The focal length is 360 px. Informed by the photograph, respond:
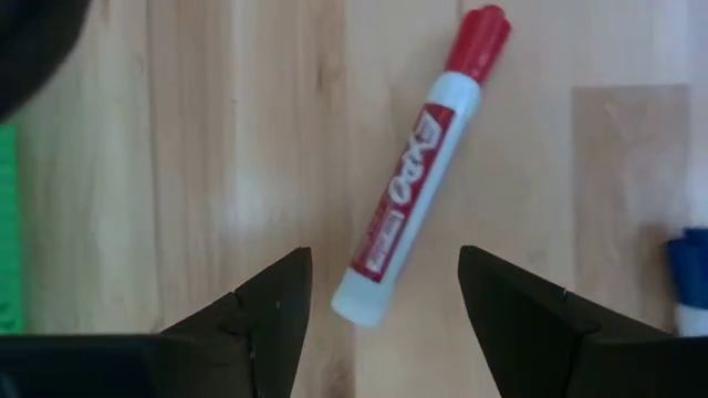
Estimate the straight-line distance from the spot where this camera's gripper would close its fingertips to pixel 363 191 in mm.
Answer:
41

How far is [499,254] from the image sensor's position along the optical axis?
0.470 feet

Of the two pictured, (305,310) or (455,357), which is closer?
(305,310)

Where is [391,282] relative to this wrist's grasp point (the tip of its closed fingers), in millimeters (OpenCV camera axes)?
(3, 10, 22)

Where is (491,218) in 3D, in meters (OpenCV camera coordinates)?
(0.054, 0.006, 0.143)

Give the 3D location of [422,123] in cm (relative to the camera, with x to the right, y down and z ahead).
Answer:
(2.4, -2.9, 12.9)

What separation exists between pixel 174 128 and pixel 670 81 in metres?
0.199

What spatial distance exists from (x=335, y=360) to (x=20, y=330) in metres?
0.128

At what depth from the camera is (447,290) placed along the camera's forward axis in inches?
5.66

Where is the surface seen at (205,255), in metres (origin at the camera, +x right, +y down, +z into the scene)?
(-0.061, 0.022, 0.144)

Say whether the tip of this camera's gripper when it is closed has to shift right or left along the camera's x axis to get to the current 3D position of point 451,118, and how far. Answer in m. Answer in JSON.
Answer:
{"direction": "right", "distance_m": 0.024}

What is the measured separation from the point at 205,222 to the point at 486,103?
0.122 meters

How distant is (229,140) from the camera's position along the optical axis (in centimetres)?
14.3

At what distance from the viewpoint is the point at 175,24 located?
0.141 meters

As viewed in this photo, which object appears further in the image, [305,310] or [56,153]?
[56,153]

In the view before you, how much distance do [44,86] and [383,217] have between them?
0.146 meters

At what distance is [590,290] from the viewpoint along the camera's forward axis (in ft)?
0.470

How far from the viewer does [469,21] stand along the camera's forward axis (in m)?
0.129

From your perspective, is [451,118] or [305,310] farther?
[451,118]

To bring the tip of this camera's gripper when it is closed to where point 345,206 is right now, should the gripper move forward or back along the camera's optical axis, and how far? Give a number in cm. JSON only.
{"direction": "forward", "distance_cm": 3.4}

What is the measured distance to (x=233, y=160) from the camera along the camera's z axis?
0.469ft

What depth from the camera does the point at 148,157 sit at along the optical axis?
0.143 m

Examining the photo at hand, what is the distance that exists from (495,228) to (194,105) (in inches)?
5.11

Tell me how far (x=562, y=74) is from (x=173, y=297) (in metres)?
0.180

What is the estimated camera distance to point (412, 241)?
0.433ft
